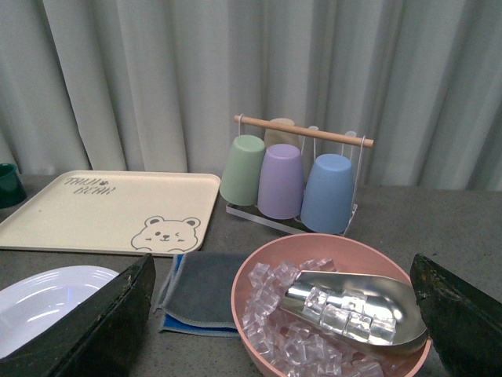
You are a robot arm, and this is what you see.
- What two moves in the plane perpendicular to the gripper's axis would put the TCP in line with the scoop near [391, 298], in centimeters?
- 13.4 cm right, 18.2 cm down.
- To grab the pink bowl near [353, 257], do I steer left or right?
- Right.
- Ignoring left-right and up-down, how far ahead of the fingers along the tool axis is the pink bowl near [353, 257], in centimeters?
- ~22.5 cm.
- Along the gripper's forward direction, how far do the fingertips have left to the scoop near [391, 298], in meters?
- ~0.145 m.
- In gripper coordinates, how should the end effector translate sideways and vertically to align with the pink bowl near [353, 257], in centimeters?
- 12.0 cm right, 19.9 cm down.
